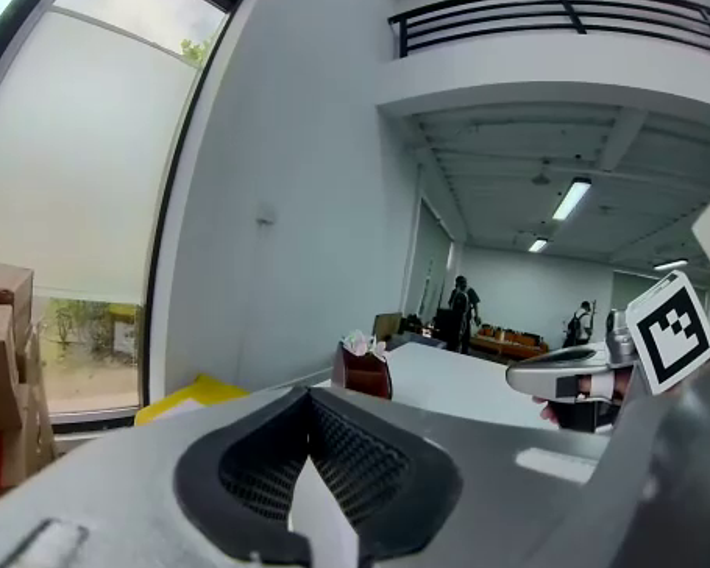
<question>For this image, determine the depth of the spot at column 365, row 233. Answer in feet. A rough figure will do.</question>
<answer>6</answer>
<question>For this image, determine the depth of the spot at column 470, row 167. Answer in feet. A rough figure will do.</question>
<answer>9</answer>
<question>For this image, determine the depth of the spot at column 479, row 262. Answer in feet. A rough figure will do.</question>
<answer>17</answer>
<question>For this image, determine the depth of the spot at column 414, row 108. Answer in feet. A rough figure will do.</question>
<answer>5</answer>
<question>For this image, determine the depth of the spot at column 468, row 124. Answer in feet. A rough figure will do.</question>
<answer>6</answer>
